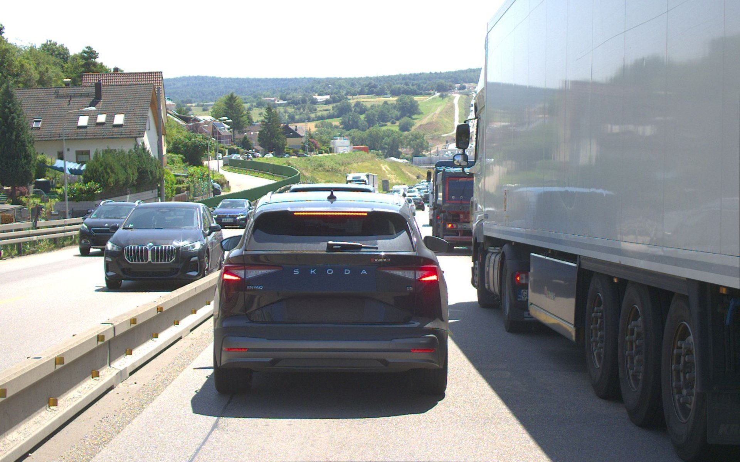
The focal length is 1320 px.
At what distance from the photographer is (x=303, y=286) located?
9.34m

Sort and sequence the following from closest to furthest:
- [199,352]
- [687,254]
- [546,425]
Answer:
[687,254] < [546,425] < [199,352]

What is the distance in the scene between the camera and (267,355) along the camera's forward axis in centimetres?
929

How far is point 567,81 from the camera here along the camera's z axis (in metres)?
11.9

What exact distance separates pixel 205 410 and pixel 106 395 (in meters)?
0.82

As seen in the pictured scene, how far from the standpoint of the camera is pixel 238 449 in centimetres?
829

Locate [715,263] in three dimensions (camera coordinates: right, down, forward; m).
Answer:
(1.83, 0.20, 6.92)

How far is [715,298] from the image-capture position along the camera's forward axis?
6898 millimetres

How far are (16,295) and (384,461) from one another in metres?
15.6

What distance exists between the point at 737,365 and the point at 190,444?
3.47m

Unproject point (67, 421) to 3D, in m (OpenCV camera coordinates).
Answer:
(-1.96, 1.27, 8.63)

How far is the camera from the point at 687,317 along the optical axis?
324 inches

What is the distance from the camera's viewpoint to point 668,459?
7974 millimetres

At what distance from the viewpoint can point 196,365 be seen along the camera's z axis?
1250cm

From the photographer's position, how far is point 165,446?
8332 mm

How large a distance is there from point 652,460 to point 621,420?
1.50 metres

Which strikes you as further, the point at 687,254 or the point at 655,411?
the point at 655,411

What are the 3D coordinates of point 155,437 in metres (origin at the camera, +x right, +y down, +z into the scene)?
(-1.39, 1.38, 8.67)

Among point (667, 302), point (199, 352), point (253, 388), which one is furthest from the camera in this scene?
point (199, 352)

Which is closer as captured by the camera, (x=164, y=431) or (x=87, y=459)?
(x=87, y=459)

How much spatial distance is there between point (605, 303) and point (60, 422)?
14.5ft

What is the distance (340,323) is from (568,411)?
1.89 m

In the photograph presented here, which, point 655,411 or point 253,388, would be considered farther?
point 253,388
